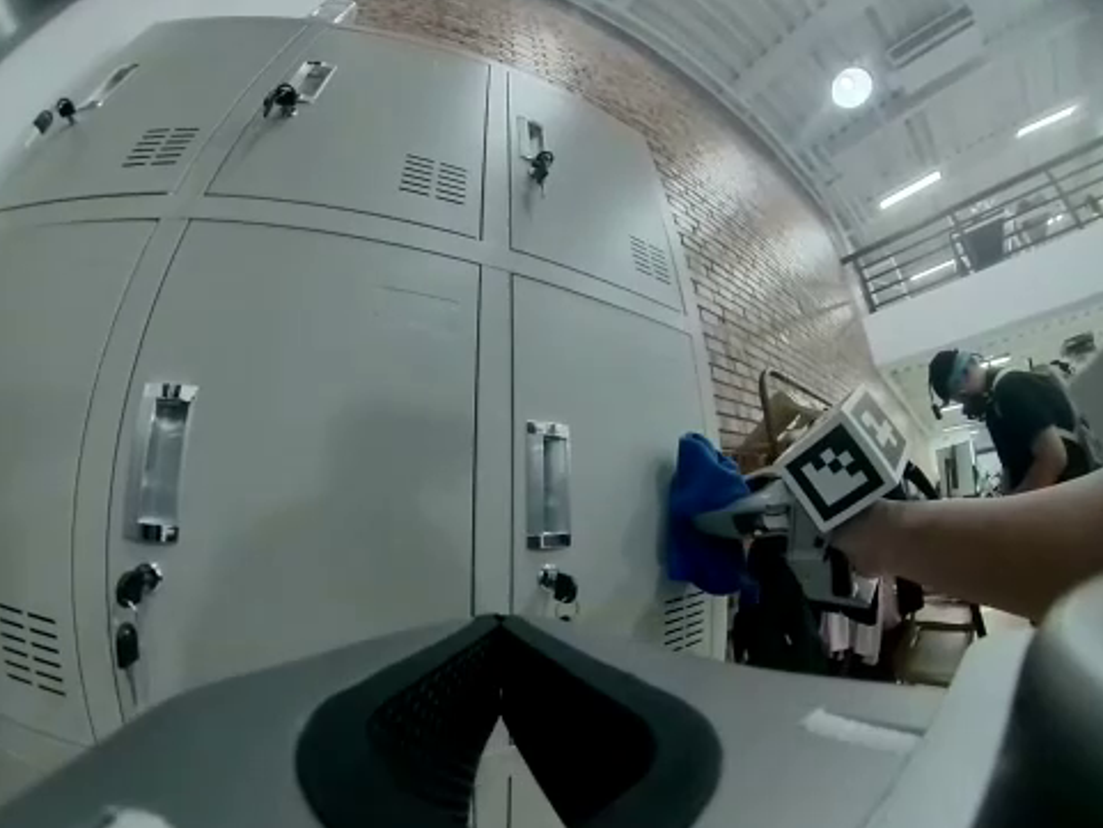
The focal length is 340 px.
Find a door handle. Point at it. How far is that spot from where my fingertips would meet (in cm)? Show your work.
Where the fingertips would meet: pixel (527, 611), depth: about 11.0 cm
Door handle: pixel (549, 485), depth: about 28.7 cm
Ahead = object depth - fingertip depth = 28.7 - 11.0 = 17.7 cm
Right of the fingertips: about 3.0 cm
Down from the fingertips: about -2.6 cm
Straight-line distance = sqrt(ahead^2 + right^2 + down^2) = sqrt(17.7^2 + 3.0^2 + (-2.6)^2) = 18.1 cm
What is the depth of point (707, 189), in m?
1.791
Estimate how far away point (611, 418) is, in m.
0.328
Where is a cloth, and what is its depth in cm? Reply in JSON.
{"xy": [691, 482], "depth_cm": 31.2}
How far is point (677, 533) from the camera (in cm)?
32.2
